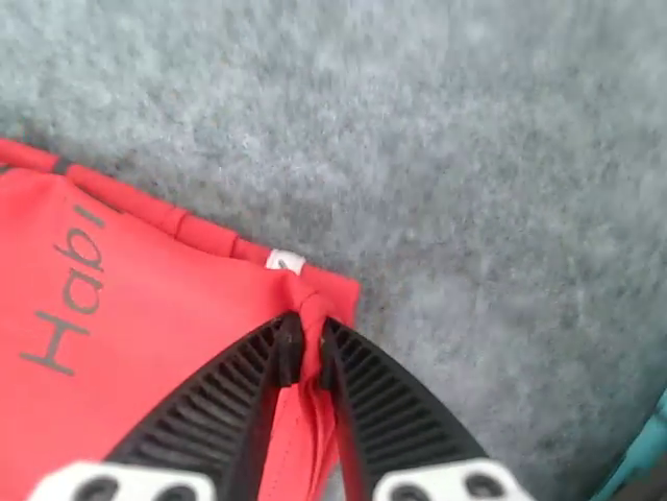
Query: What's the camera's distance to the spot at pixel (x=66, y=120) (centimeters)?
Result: 14.3
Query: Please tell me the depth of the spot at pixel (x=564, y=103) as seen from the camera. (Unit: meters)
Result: 0.149
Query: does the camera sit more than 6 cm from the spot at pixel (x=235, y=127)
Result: yes
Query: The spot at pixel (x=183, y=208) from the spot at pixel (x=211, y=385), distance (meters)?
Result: 0.068
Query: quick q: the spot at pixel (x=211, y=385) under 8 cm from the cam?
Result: no
